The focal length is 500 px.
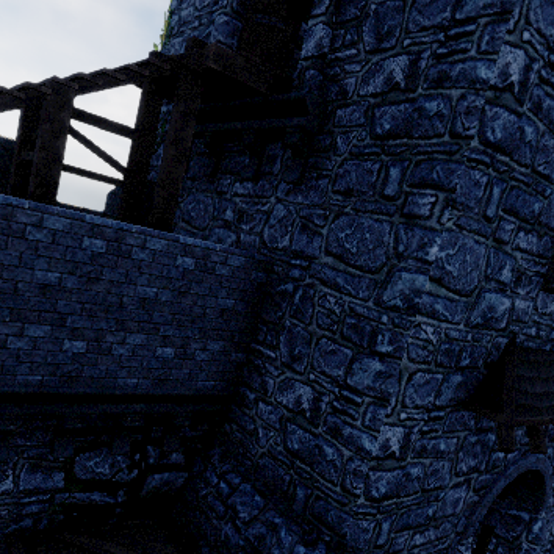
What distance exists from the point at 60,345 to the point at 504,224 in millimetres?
6450

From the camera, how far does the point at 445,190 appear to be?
6.79m

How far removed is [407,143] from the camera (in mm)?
7270

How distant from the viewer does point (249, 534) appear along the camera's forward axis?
7.48m

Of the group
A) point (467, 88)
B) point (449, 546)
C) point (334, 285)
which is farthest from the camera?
point (449, 546)

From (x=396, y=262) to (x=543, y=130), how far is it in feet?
8.84

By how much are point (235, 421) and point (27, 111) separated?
21.0 feet

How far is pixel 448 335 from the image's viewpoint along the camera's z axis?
23.6 feet

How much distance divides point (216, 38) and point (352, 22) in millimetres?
3849

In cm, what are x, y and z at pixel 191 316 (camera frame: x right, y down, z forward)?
(-142, 68, 811)

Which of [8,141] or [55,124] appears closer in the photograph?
[55,124]

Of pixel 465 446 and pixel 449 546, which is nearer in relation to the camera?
pixel 465 446

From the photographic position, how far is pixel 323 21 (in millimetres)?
8722

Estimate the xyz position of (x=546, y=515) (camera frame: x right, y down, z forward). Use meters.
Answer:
(6.04, 5.43, 11.49)

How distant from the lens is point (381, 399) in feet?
22.7

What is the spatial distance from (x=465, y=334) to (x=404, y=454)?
6.36ft

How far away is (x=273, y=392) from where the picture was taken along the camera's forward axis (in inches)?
331

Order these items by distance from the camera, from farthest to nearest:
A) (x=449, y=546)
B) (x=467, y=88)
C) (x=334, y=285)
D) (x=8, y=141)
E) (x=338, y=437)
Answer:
(x=8, y=141), (x=449, y=546), (x=334, y=285), (x=338, y=437), (x=467, y=88)

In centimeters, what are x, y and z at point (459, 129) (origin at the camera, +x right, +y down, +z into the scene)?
(224, -180, 678)

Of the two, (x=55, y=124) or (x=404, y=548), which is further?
(x=404, y=548)

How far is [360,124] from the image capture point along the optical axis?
796 cm

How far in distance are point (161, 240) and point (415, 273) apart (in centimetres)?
364

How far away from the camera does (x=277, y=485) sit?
7.97 m
